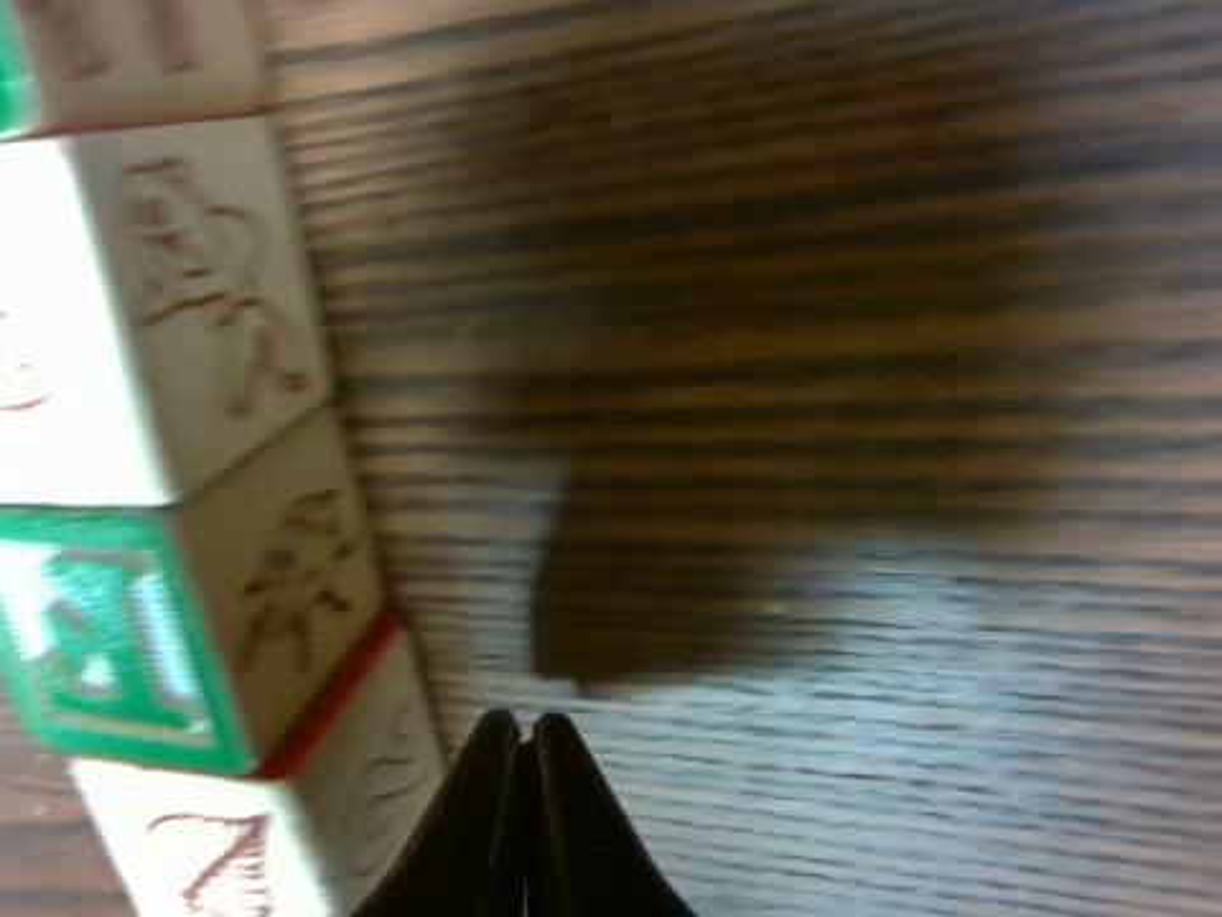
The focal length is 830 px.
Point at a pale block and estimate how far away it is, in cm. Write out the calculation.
Location: (67, 271)
Opposite edges: (40, 141), (95, 506)
Apparent size = √((95 - 40)² + (506 - 141)²) = 369 px
Real size ≈ 3.0 cm
Depth = focal length · real size / apparent size = 830 · 3.0 / 369 = 6.7 cm
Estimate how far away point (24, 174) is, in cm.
6.0
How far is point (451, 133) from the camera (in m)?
0.080
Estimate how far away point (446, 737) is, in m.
0.114
